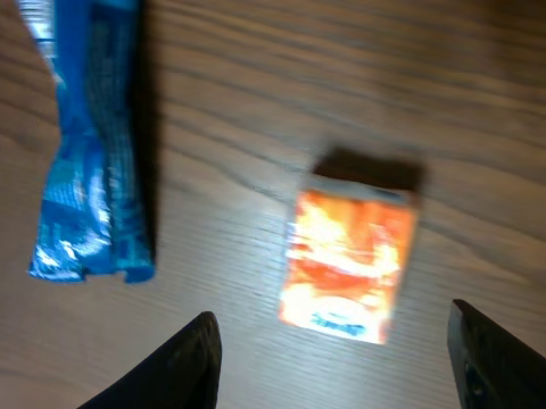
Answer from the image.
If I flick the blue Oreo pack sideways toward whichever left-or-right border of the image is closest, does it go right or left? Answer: Left
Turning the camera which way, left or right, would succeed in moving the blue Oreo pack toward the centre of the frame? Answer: Left
